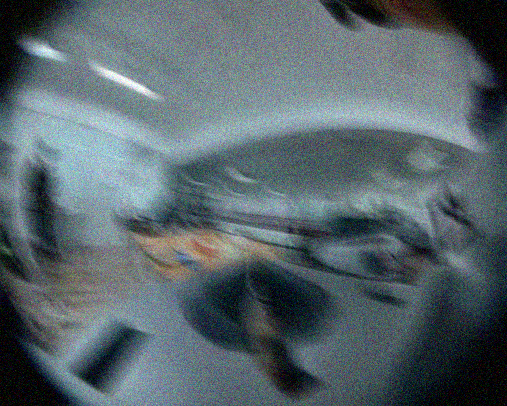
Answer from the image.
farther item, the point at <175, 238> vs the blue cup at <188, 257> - The point at <175, 238>
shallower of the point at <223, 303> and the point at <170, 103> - The point at <223, 303>
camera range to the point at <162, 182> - 2826 millimeters
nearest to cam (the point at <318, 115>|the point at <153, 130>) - The point at <318, 115>
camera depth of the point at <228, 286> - 68 millimeters
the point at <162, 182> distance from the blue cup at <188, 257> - 3226 millimeters
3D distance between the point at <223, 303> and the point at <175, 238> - 1221 millimeters
